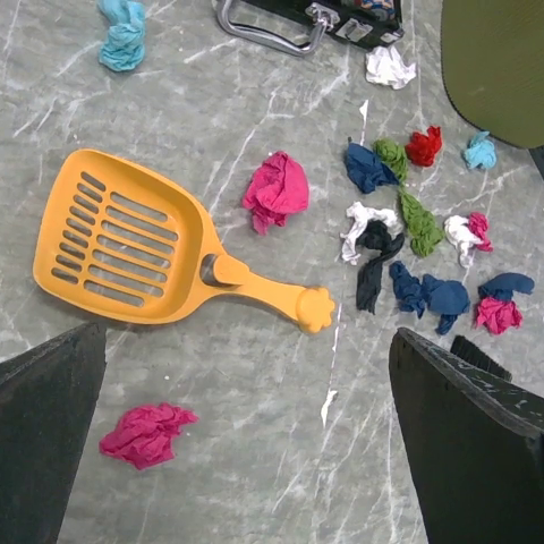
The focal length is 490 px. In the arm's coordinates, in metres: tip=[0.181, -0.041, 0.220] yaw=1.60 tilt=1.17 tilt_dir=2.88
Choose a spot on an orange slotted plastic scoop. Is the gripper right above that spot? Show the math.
Orange slotted plastic scoop: pixel (128, 244)
Where the gripper would land: (81, 352)
Offset right in the image ≈ 0.025 m
Offset up in the image ≈ 0.076 m
Image right, in the arm's axes = (cos(yaw), sin(yaw)) = (cos(1.60), sin(1.60)) = (-0.029, 1.000)
Image up, in the arm's axes = (-sin(yaw), cos(yaw)) = (-1.000, -0.029)
Move = offset right · image right + offset up · image up = 0.025 · (-0.029, 1.000) + 0.076 · (-1.000, -0.029) = (-0.077, 0.023) m
Goal = tip + move = (0.181, -0.041) + (-0.077, 0.023) = (0.104, -0.018) m
Distance to move = √((-0.077)² + 0.023²) = 0.080 m
Lined up (within 0.02 m)? 0.080 ≥ 0.02, so no
